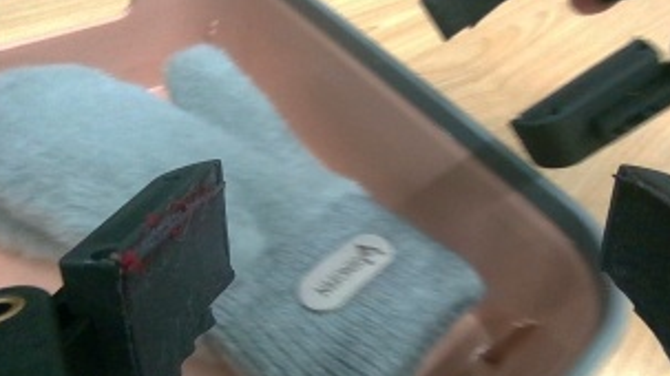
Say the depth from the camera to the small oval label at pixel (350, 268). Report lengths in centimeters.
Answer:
15.9 cm.
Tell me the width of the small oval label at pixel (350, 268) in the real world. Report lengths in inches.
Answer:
0.6 in.
